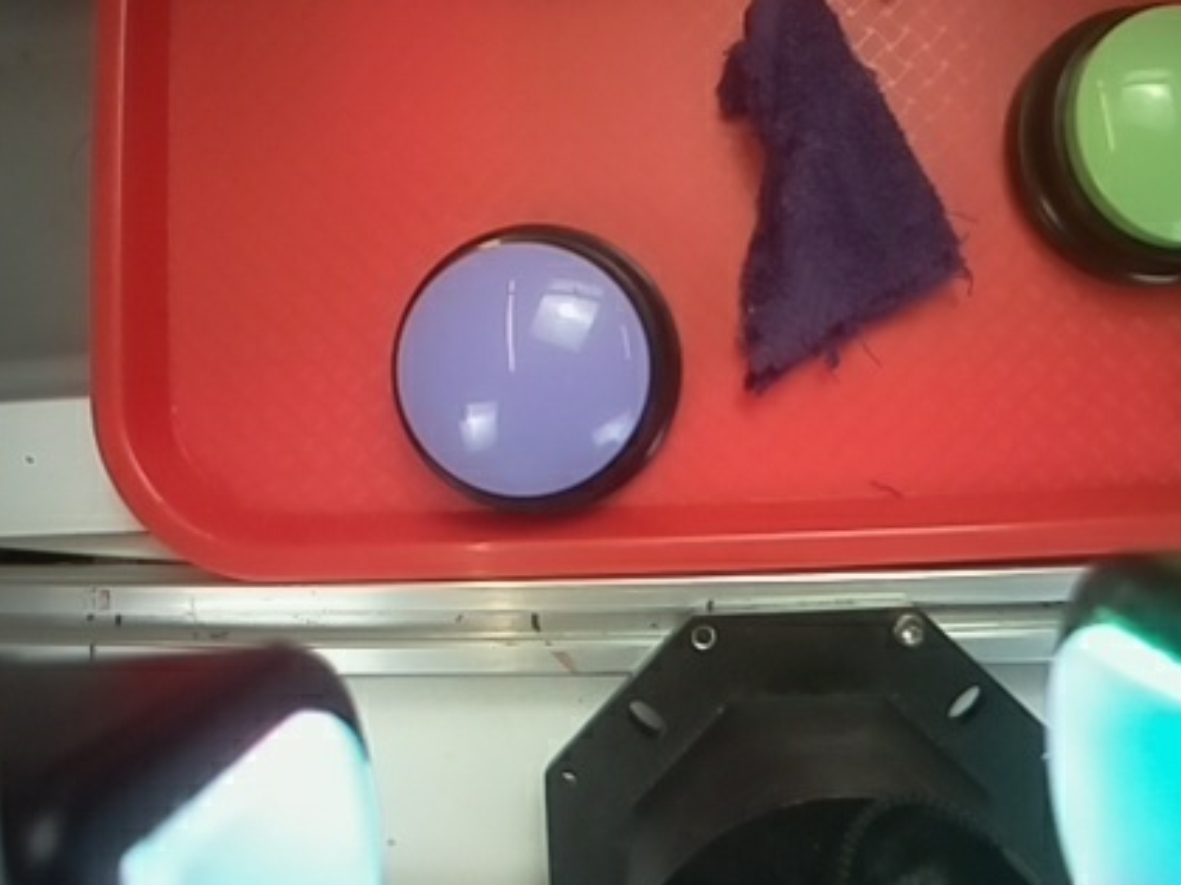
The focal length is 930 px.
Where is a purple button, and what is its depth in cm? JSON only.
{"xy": [535, 369], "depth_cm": 25.7}
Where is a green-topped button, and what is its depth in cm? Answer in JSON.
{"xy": [1173, 136], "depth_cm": 26.5}
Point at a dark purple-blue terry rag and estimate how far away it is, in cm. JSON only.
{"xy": [833, 192], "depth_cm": 27.0}
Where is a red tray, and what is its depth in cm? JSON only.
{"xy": [268, 105], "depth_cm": 29.0}
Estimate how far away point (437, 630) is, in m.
0.282
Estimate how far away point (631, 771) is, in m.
0.267
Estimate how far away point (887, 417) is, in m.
0.291
